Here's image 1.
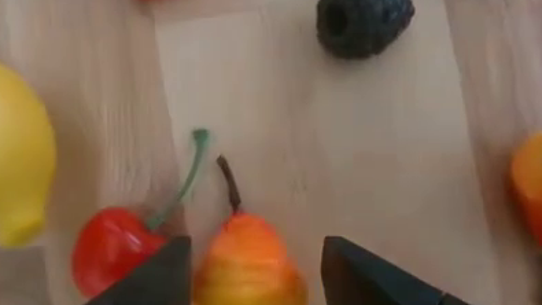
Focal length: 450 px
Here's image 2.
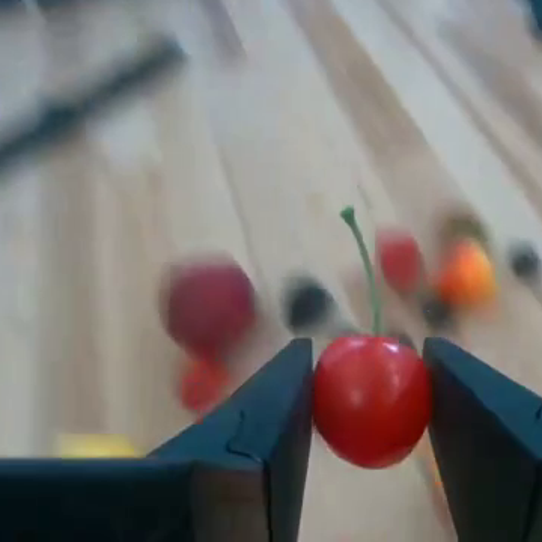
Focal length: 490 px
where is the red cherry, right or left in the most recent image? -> Right.
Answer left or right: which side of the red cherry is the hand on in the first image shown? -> Right.
